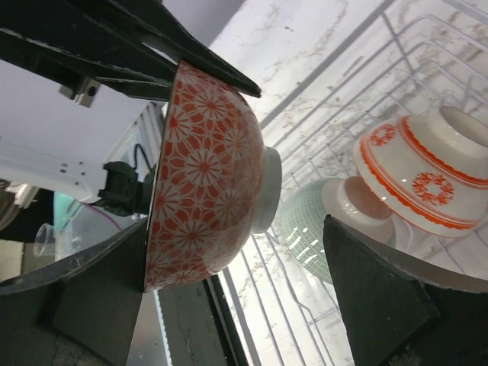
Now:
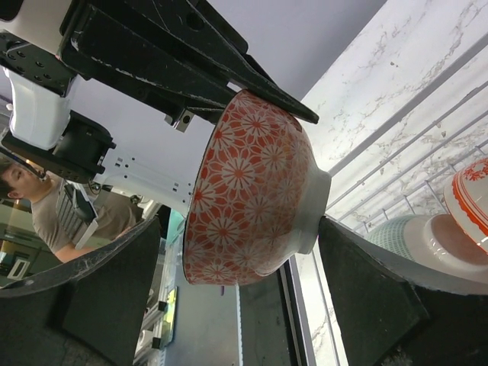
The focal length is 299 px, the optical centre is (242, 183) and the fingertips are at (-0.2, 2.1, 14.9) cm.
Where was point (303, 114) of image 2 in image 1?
[247, 88]
